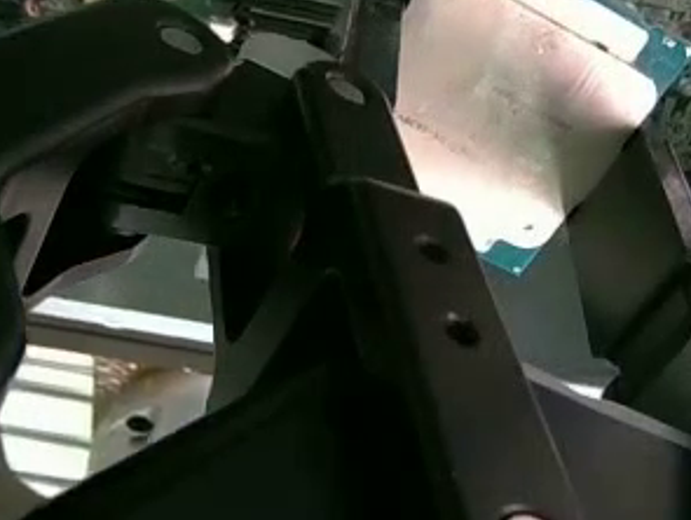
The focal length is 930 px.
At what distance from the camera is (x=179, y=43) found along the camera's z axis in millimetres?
109

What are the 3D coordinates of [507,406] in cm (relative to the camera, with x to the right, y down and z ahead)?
(1.3, 1.2, 7.7)

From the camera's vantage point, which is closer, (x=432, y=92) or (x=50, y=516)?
(x=50, y=516)

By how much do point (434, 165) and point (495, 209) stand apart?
0.014 meters

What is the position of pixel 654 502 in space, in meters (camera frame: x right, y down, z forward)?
(0.028, 0.022, 0.084)

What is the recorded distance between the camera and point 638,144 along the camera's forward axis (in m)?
0.147

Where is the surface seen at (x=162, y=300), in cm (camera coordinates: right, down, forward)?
(-5.1, 1.1, 27.3)

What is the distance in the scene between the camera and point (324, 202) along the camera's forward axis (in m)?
0.096

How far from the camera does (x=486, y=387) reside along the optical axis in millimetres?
77

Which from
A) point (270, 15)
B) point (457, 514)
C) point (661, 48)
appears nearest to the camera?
point (457, 514)

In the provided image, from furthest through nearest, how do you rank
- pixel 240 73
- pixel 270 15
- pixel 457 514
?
pixel 270 15
pixel 240 73
pixel 457 514

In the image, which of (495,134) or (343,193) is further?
(495,134)

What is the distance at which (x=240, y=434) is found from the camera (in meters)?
0.076

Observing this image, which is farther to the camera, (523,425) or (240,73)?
(240,73)

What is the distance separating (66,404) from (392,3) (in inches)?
16.93

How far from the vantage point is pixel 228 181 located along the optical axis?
11.0 cm

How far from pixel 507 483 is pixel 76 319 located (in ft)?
0.718

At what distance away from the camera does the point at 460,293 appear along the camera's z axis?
8.6 cm

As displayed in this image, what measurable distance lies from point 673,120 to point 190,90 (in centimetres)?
31.5

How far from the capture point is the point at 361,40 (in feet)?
0.437

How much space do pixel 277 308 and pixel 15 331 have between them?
0.034 metres

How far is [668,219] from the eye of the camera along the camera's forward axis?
133 mm
